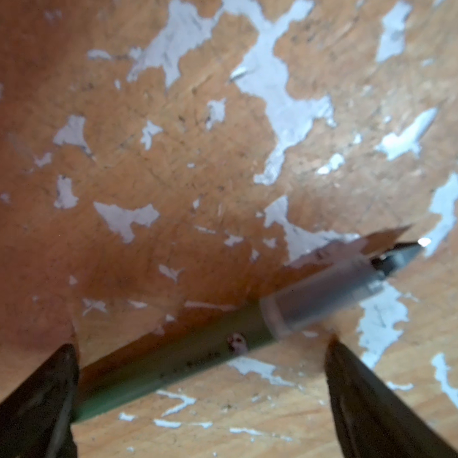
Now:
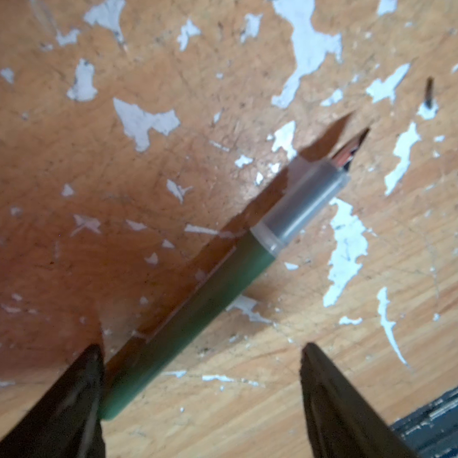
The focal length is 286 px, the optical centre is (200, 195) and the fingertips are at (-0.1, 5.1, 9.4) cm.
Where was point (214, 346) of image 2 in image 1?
[236, 404]
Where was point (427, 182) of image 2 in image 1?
out of view
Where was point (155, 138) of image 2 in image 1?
[138, 230]
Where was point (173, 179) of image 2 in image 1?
[163, 263]
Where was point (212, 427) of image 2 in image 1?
out of view
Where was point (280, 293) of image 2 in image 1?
[301, 359]
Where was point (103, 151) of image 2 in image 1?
[94, 246]
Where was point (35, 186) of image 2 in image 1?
[45, 279]
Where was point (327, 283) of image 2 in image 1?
[358, 349]
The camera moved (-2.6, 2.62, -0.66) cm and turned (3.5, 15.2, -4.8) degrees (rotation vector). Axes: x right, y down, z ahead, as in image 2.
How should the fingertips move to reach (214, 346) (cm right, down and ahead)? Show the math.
In image 1: (236, 404)
Lens distortion: small
With the camera's turn undone = (236, 404) rotated by (-3.5, -15.2, 4.8) degrees = (140, 434)
Disparity in y = 434 − 346 = 88 px
Pixels from centre = 434 − 195 = 239 px
Depth = (focal length × move down − pixels from centre × move ahead) ÷ disparity = (286 × 2.62 − 239 × (-0.66)) ÷ 88 = (749.32 − (-157.74)) ÷ 88 = 907.06 ÷ 88 = 10.3 cm
Right of the camera ≈ 0.5 cm
Down from the camera ≈ 5.1 cm
Offset = (right, down, depth) − fingertips = (0.5, 5.1, 10.3) − (-0.1, 5.1, 9.4) = (0.6, 0.0, 0.9) cm
Between the fingers? maybe
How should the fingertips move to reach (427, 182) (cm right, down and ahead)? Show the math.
In image 1: out of view, so can't triangulate
Estimated depth ≈ 10.1 cm
Right of the camera = (x − centre x) × depth ÷ focal length = (427 − 200) × 10.1 ÷ 286 = 8.0 cm
Down from the camera = (y − centre y) × depth ÷ focal length = (182 − 195) × 10.1 ÷ 286 = -0.5 cm
Offset = (right, down, depth) − fingertips = (8.0, -0.5, 10.1) − (-0.1, 5.1, 9.4) = (8.1, -5.6, 0.7) cm
Between the fingers? no
